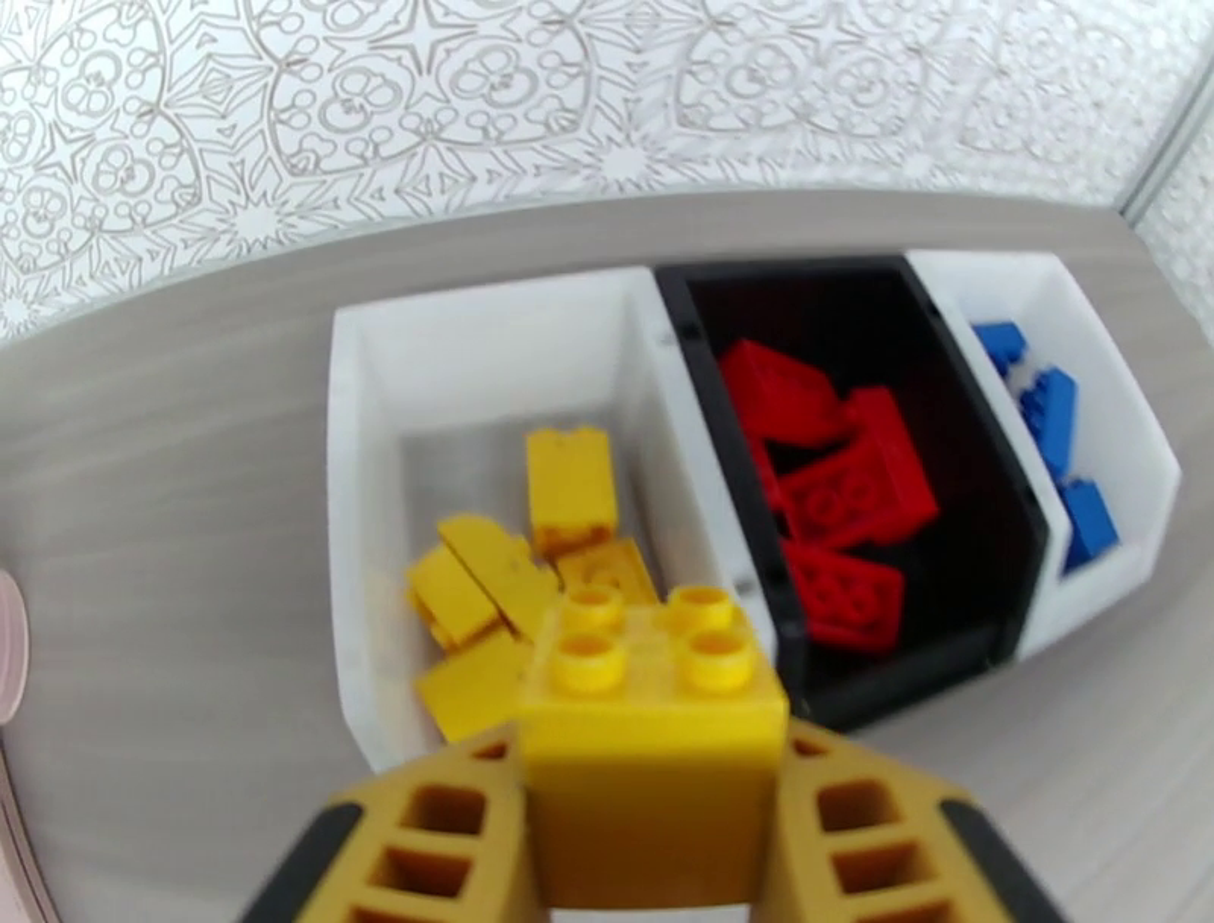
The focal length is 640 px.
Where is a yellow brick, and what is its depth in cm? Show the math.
Pixel: (571, 485)
Endpoints: (565, 433), (578, 546)
Size in pixels = sqrt((578 - 565)**2 + (546 - 433)**2) = 114 px
Real size ~ 4.4 cm
Distance = focal length * real size / size in pixels = 640 * 4.4 / 114 = 24.7 cm
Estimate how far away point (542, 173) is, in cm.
37.3
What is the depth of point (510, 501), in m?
0.26
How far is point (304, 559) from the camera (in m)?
0.24
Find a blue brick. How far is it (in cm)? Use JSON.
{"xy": [1047, 406], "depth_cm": 25.4}
